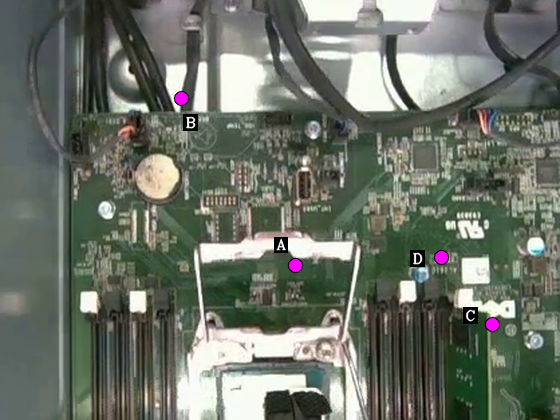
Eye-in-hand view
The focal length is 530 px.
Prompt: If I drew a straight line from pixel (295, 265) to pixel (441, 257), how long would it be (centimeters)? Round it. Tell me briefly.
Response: Measured point to point, pixel (295, 265) and pixel (441, 257) are 7 cm apart.

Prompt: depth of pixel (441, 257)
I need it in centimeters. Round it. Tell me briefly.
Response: In this image, the depth of pixel (441, 257) is roughly 25 cm.

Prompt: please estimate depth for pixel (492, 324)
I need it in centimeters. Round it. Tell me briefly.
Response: From the viewpoint of this photo, pixel (492, 324) is 25 cm away.

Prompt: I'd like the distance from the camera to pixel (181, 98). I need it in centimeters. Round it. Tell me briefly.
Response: From the lens, pixel (181, 98) is about 25 cm away.

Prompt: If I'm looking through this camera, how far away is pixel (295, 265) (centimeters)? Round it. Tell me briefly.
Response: Pixel (295, 265) is at a depth of 24 cm.

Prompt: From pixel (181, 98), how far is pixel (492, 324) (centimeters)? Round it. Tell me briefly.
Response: In the real scene, pixel (181, 98) and pixel (492, 324) are separated by 18 cm, point to point.

